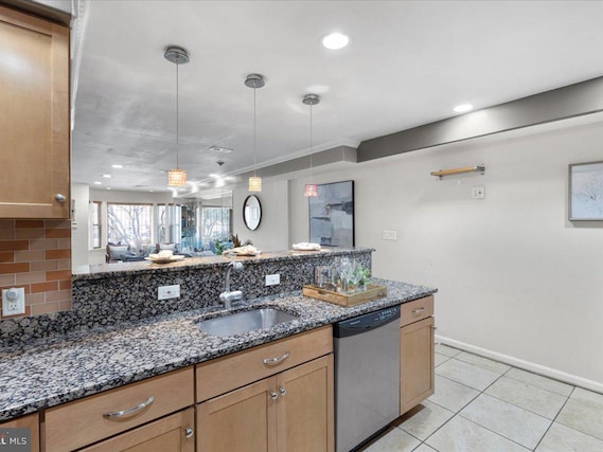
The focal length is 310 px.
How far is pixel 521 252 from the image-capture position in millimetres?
2893

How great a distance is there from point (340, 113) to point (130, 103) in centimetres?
185

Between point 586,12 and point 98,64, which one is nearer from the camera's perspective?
point 586,12

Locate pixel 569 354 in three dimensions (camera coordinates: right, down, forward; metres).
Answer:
(2.26, 1.08, 2.64)

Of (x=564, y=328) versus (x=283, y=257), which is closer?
(x=283, y=257)

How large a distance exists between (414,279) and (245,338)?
2.86 meters

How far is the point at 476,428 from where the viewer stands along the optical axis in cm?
211

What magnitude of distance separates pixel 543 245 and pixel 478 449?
1816mm

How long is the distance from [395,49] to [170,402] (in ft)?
6.93

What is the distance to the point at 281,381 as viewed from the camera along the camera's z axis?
146 cm

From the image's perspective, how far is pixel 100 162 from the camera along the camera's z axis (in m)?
4.98

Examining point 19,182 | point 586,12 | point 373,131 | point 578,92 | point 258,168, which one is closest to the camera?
point 19,182

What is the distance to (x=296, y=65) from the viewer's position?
2009 mm

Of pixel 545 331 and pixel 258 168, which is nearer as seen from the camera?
pixel 545 331

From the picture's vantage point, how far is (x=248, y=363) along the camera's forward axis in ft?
4.40

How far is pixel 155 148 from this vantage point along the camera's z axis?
4198 mm

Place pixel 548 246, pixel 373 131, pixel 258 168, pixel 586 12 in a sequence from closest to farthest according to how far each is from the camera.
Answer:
pixel 586 12 < pixel 548 246 < pixel 373 131 < pixel 258 168

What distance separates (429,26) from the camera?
163 cm

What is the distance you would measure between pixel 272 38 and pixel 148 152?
342cm

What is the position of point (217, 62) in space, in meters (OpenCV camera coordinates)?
(-0.54, -1.04, 1.96)

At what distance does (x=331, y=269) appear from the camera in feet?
7.24

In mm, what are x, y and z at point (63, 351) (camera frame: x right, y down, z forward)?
(-953, 504, 1215)

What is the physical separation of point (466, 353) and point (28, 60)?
13.1 feet
